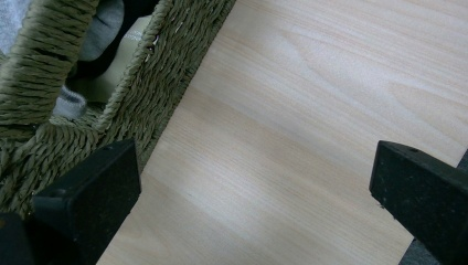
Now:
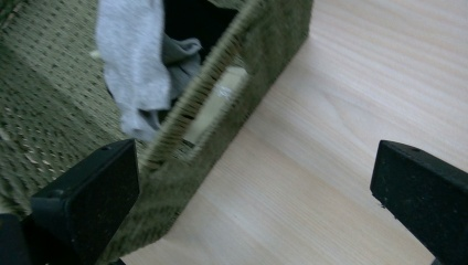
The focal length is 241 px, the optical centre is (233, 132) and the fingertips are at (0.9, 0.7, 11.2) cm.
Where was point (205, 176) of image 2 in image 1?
[151, 151]
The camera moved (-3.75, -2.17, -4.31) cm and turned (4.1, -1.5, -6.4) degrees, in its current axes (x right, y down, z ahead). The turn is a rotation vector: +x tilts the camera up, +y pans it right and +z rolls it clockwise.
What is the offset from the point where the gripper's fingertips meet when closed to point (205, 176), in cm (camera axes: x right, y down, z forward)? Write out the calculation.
Match in image 1: (151, 151)
Lens distortion: small
Without the rotation = (151, 151) rotated by (-4.1, 1.5, 6.4) degrees = (155, 159)
Parallax in x = 155 - 205 = -50 px
Pixels from centre = 155 - 233 = -78 px
Depth = (focal length * move right - pixels from centre * move ahead) / parallax = (241 * (-3.75) - (-78) * (-4.31)) / (-50) = (-903.75 - 336.18) / (-50) = -1239.93 / (-50) = 24.8 cm
Right of the camera = (x - centre x) * depth / focal length = (205 - 233) * 24.8 / 241 = -2.9 cm
Down from the camera = (y - centre y) * depth / focal length = (176 - 132) * 24.8 / 241 = 4.5 cm
Offset = (right, down, depth) - fingertips = (-2.9, 4.5, 24.8) - (0.9, 0.7, 11.2) = (-3.8, 3.8, 13.6) cm
Between the fingers? no
